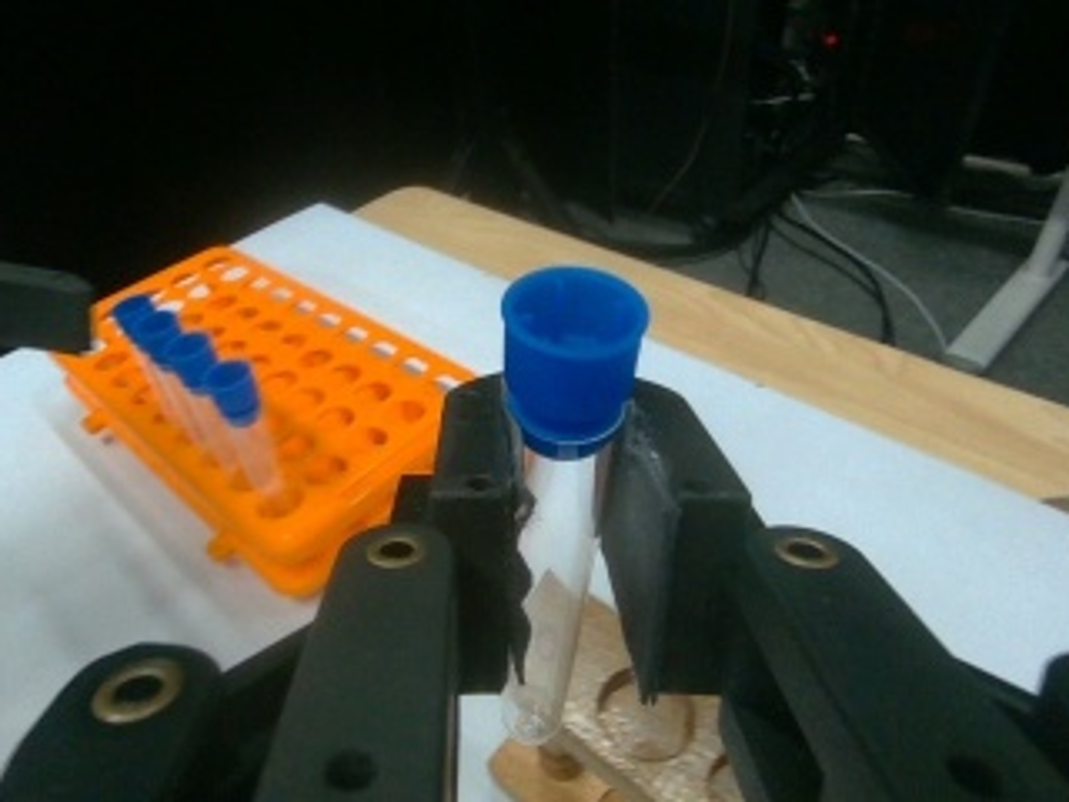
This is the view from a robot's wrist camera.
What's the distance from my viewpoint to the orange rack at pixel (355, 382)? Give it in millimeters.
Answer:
I'd say 341 mm.
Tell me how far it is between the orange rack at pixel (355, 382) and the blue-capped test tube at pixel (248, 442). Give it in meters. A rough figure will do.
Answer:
It's about 0.09 m.
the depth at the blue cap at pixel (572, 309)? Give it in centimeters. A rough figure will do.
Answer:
It's 7 cm away.
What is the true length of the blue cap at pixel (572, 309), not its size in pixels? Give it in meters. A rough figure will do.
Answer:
Approximately 0.02 m.
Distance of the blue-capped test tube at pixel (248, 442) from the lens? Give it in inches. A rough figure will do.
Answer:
Depth: 10 in.
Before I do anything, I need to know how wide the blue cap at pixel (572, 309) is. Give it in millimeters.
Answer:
Something like 13 mm.
